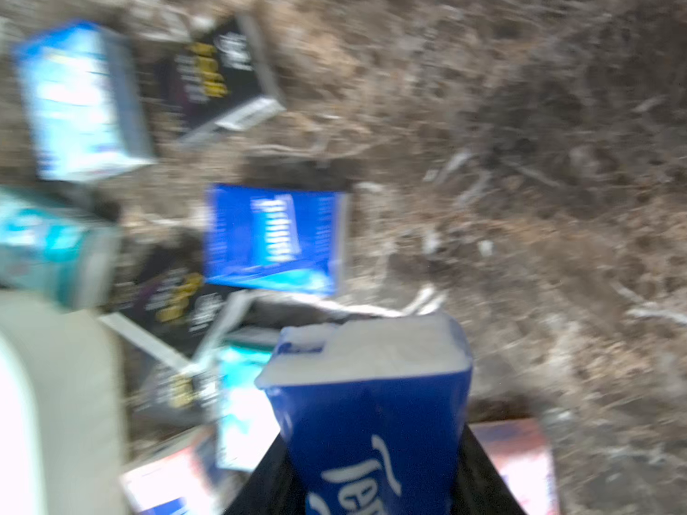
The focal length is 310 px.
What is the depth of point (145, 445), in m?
0.23
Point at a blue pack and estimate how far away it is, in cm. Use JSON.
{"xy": [366, 392], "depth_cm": 6.1}
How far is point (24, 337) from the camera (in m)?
0.16
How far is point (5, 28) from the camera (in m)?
0.21
